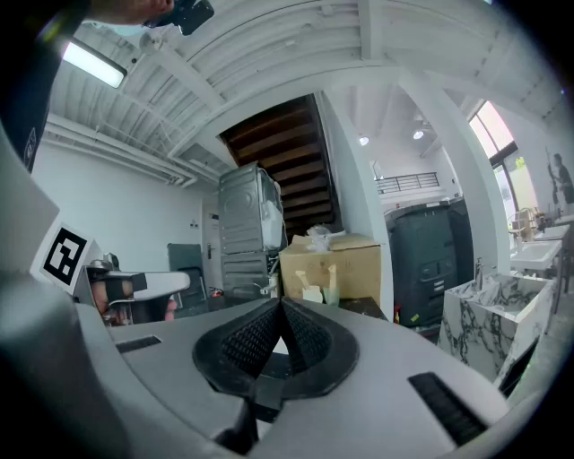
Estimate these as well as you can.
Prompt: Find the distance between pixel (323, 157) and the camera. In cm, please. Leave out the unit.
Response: 172

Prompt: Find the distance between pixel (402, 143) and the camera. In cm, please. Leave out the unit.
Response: 238

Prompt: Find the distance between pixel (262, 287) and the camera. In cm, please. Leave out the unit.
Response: 104

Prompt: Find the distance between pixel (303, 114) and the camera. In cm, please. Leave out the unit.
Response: 134

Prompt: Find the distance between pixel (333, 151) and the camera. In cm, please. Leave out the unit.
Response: 174

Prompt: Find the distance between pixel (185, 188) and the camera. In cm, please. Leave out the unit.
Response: 219

